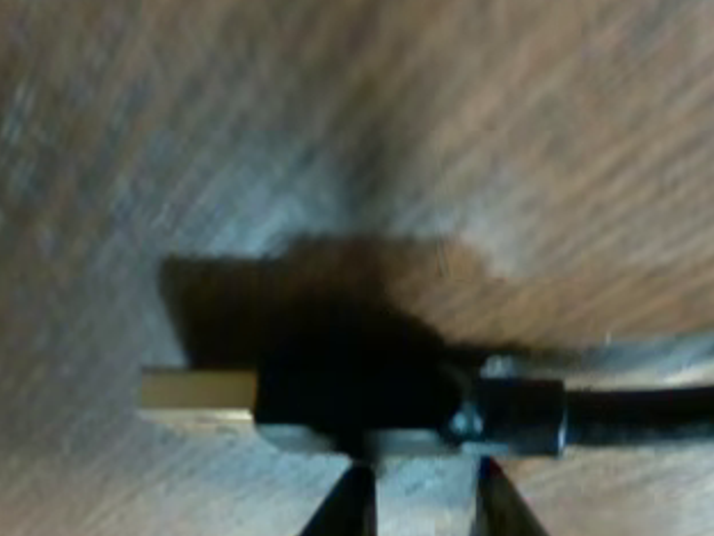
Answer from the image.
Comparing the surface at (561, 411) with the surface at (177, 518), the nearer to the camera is the surface at (561, 411).
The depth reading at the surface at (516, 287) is 0.07 m.
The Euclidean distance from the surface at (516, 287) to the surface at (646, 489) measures 0.04 m.
